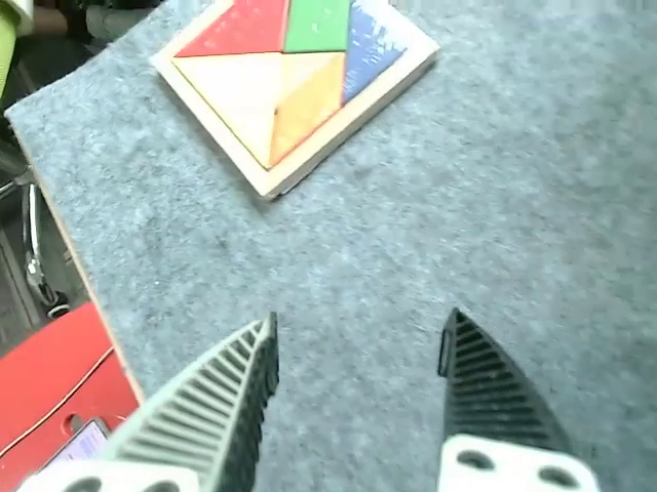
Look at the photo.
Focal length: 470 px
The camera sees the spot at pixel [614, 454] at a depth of 188 millimeters.
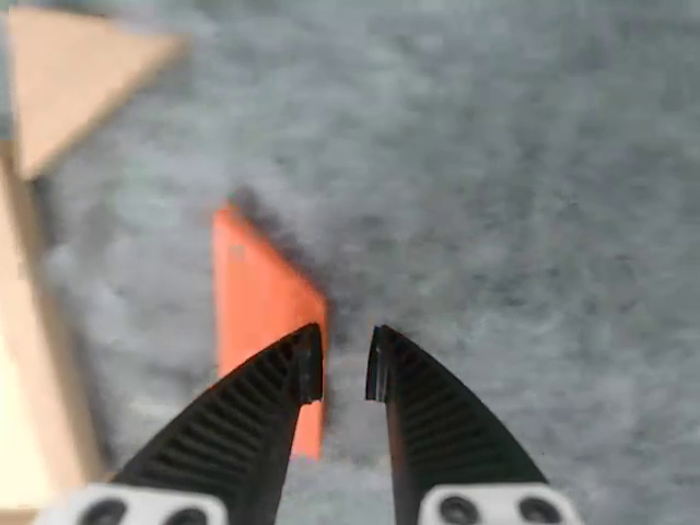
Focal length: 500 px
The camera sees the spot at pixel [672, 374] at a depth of 130 millimeters.
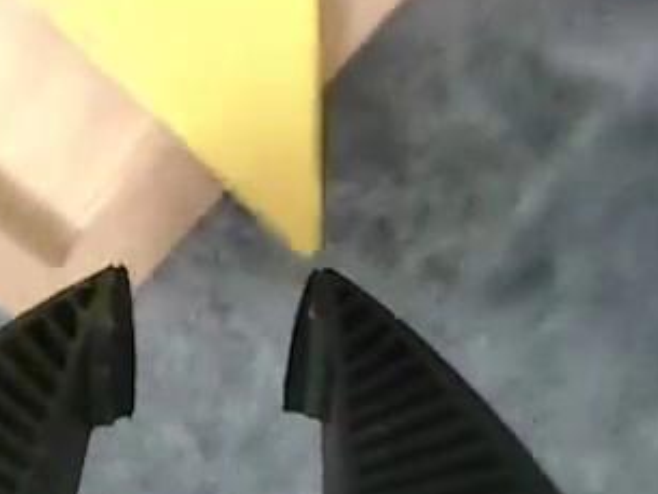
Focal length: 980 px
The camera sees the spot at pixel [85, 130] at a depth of 133 millimeters.
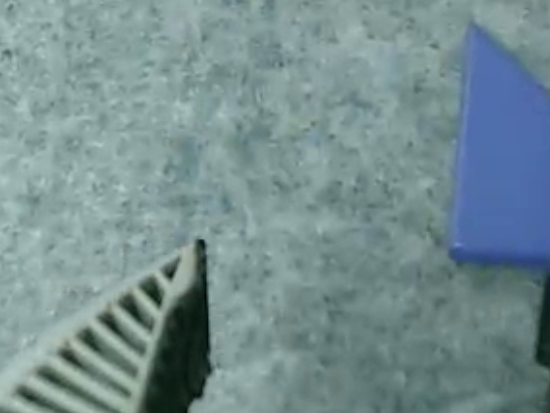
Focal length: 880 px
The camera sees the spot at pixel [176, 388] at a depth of 105 millimeters.
